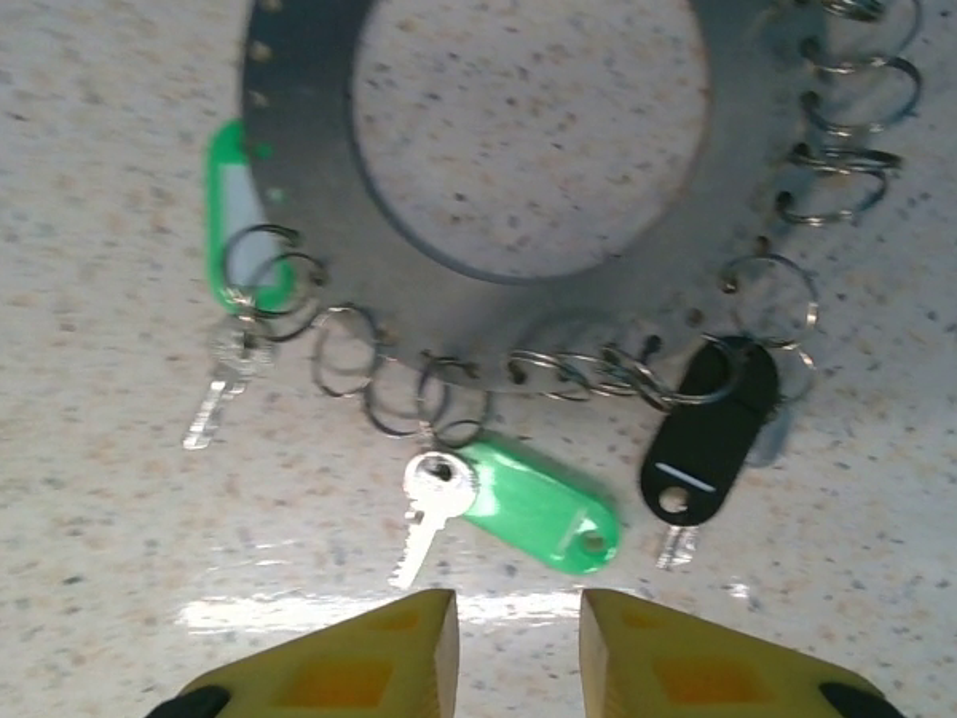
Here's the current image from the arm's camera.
[INFO] the black-tagged key at pixel (708, 439) side-to-side offset (cm): 4.6 to the right
[INFO] the green-tagged key at pixel (546, 501) lateral displacement (cm): 0.8 to the right
[INFO] depth to the green-tagged key at pixel (546, 501) (cm): 15.8
[INFO] tool tip to the black-tagged key at pixel (708, 439) along axis (cm): 6.2
